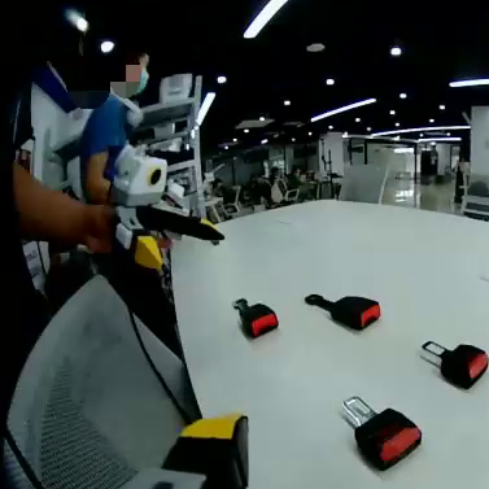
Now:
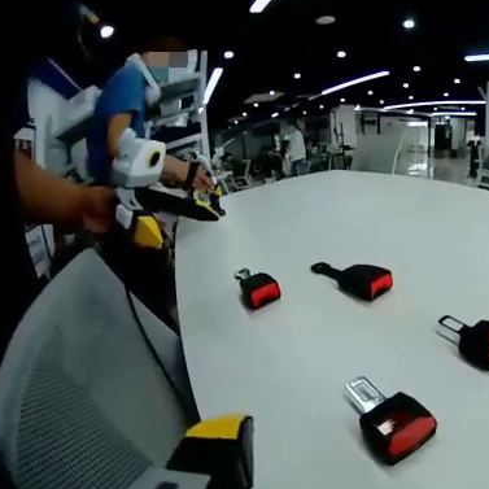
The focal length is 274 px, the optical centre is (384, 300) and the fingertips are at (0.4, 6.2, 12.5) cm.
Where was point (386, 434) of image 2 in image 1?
[377, 443]
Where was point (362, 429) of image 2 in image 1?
[357, 441]
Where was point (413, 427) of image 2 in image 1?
[400, 437]
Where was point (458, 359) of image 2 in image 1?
[440, 380]
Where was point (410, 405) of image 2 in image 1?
[398, 418]
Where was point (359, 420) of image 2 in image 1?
[354, 433]
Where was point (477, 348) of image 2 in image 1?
[457, 369]
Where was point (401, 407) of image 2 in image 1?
[390, 421]
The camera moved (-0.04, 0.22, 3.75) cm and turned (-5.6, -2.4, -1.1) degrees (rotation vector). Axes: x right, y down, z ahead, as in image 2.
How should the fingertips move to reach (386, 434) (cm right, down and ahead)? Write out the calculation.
In image 1: (377, 443)
Lens distortion: too large to triangulate
Depth ≈ 18.6 cm
Right of the camera ≈ 0.2 cm
Down from the camera ≈ 10.0 cm
From the fingertips = (right, down, depth) − fingertips = (0.2, 10.0, 18.6) − (0.4, 6.2, 12.5) = (-0.2, 3.8, 6.1) cm
Between the fingers? no
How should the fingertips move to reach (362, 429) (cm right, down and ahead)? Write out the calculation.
In image 1: (357, 441)
Lens distortion: too large to triangulate
Depth ≈ 20.5 cm
Right of the camera ≈ -1.8 cm
Down from the camera ≈ 10.5 cm
From the fingertips = (right, down, depth) − fingertips = (-1.8, 10.5, 20.5) − (0.4, 6.2, 12.5) = (-2.2, 4.3, 8.0) cm
Between the fingers? no
